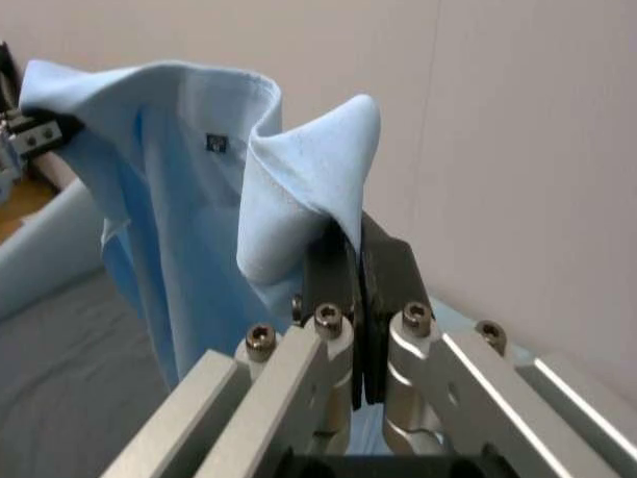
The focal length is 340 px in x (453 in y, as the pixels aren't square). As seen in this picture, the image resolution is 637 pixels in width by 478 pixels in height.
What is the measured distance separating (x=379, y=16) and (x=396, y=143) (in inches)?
7.66

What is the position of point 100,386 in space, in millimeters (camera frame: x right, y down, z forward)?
(-632, 321, 969)

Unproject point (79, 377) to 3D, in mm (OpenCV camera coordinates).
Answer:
(-706, 306, 986)

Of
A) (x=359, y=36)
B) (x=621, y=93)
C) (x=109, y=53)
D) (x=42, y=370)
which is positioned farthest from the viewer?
(x=109, y=53)

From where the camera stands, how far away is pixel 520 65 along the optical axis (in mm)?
556

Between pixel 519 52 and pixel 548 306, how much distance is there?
355 mm

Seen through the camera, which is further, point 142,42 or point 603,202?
point 142,42

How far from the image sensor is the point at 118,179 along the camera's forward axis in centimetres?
23.2

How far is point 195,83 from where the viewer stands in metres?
0.18

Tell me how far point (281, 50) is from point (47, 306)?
1.07 meters

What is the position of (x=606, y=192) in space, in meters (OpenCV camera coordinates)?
(0.462, -0.056, 0.536)

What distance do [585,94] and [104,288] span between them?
1477 mm

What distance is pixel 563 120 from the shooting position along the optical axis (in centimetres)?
54.2

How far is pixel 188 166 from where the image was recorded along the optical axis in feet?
0.66

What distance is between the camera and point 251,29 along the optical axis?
0.89 meters

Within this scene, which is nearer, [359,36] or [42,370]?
[359,36]

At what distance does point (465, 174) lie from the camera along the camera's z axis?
0.66m

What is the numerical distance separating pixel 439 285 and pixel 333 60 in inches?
17.86

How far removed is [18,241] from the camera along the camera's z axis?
114.2 centimetres

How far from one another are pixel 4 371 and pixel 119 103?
46.71 inches

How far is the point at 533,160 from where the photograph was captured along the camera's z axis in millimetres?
585

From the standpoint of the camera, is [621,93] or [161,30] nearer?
[621,93]

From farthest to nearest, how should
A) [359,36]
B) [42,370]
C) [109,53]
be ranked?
[109,53], [42,370], [359,36]
